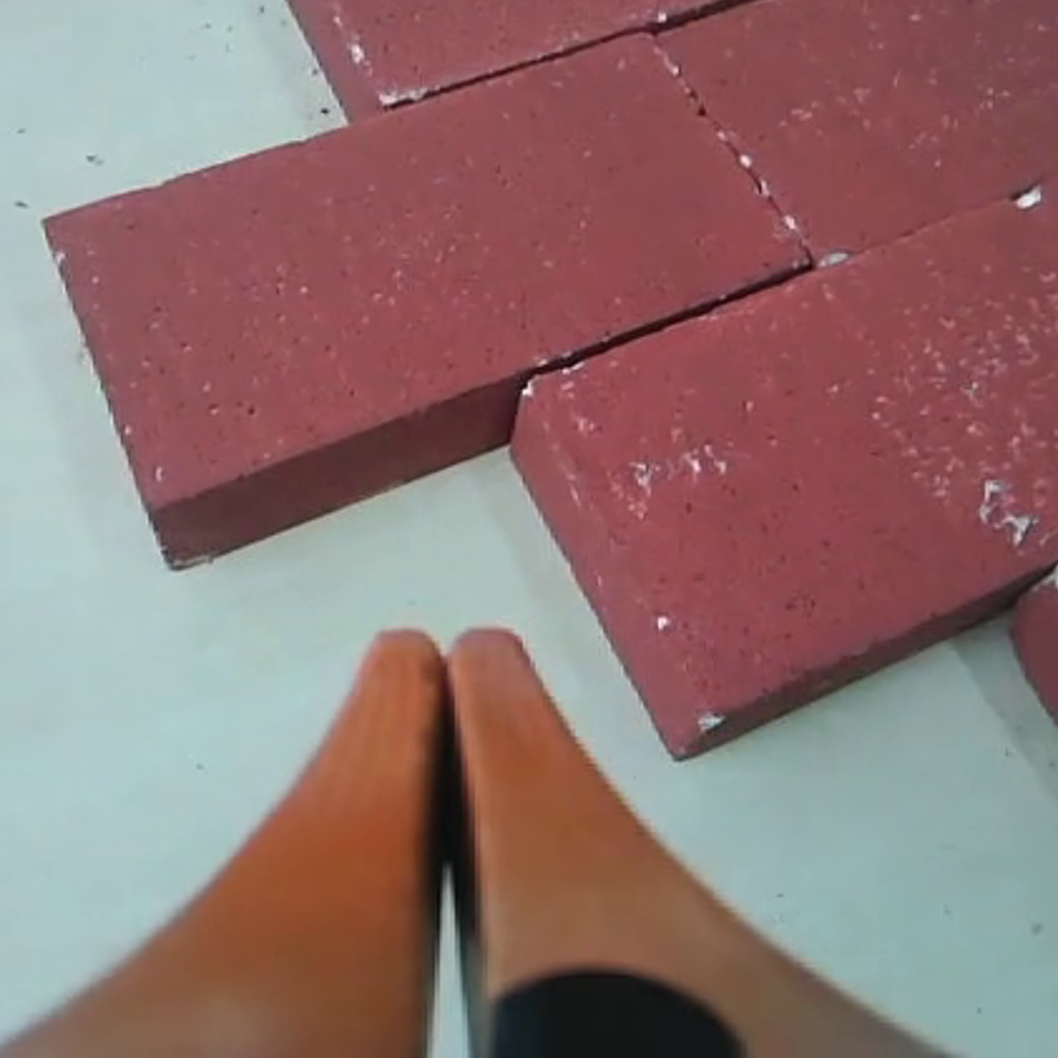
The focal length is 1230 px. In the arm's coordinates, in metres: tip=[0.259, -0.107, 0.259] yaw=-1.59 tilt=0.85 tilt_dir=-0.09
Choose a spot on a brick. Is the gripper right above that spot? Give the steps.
Brick: at (320, 317)
Going straight down, the gripper lands at: (356, 956)
Error right in the image ≈ -0.020 m
Error up in the image ≈ 0.189 m
Image right, in the arm's axes = (cos(yaw), sin(yaw)) = (cos(-1.59), sin(-1.59)) = (-0.019, -1.000)
Image up, in the arm's axes = (-sin(yaw), cos(yaw)) = (1.000, -0.019)
Move = error right × image right + error up × image up = -0.020 × (-0.019, -1.000) + 0.189 × (1.000, -0.019) = (0.189, 0.016) m
Target = tip + move = (0.259, -0.107) + (0.189, 0.016) = (0.448, -0.091) m
Length of the move = √(0.189² + 0.016²) = 0.190 m
Lined up (within 0.02 m)? 0.190 ≥ 0.02, so no
